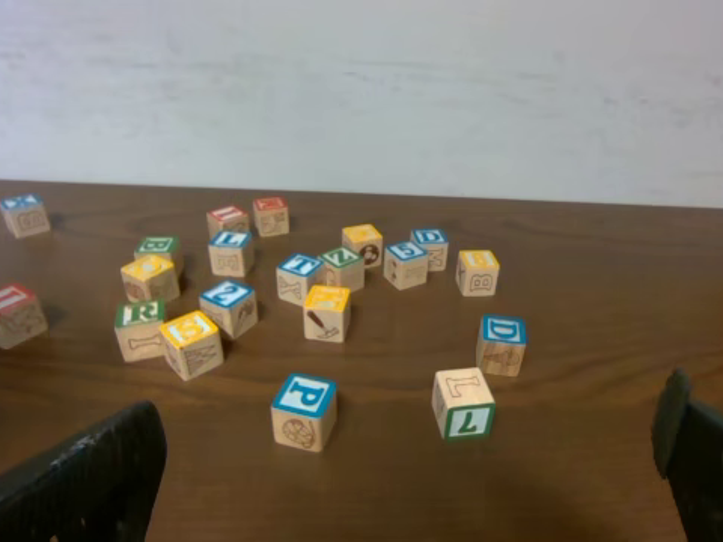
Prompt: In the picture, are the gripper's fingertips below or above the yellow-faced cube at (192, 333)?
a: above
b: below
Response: b

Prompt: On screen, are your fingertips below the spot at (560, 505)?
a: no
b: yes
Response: a

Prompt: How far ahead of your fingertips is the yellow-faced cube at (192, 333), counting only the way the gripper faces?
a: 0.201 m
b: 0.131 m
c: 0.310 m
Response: a

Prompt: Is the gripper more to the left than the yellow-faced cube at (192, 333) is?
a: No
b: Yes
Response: a

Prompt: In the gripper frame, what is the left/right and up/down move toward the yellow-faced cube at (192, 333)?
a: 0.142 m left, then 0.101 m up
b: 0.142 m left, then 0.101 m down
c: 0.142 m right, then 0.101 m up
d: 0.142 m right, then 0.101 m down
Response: b

